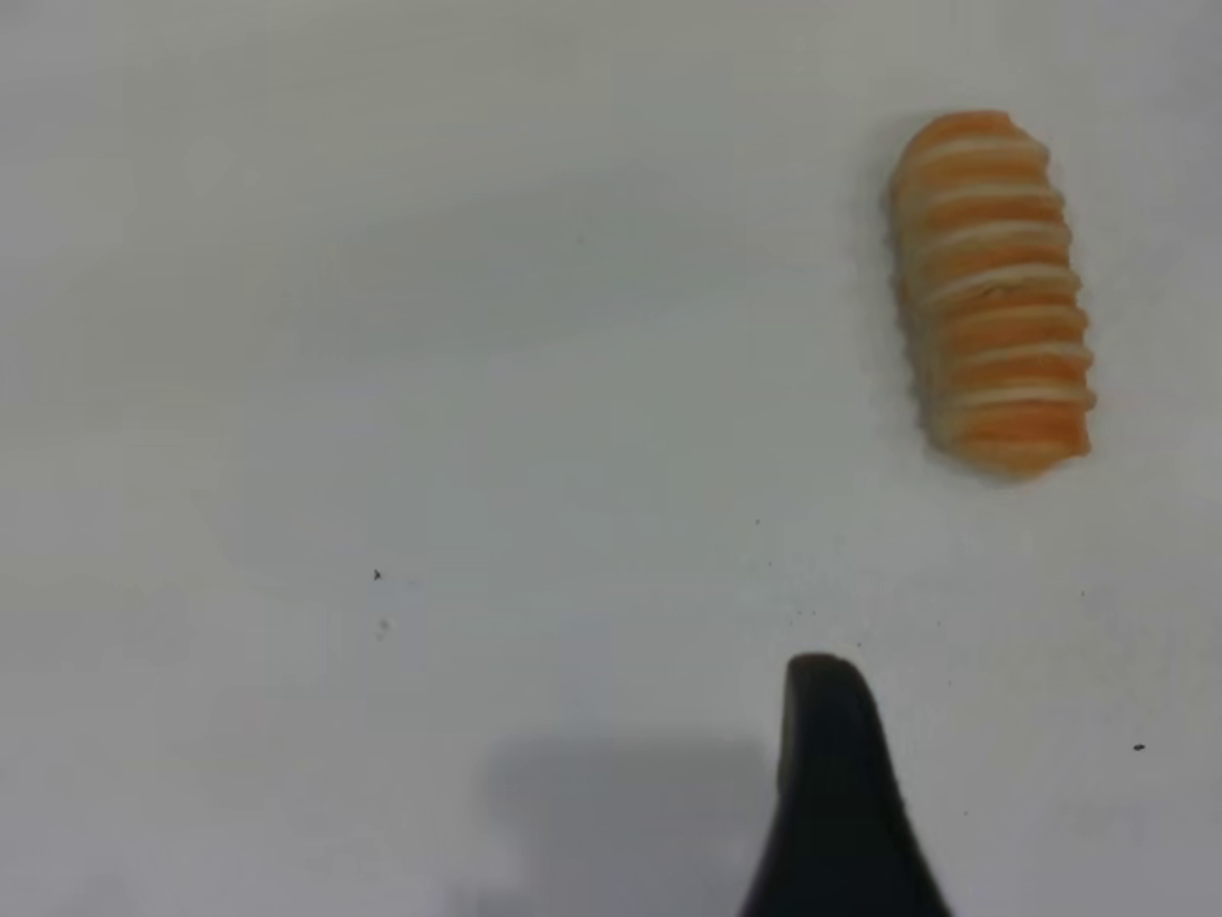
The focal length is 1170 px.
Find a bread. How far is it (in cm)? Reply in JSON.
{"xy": [995, 319], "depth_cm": 41.6}
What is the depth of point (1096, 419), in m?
0.448
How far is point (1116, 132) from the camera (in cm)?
47.5
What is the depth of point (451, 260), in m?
0.470
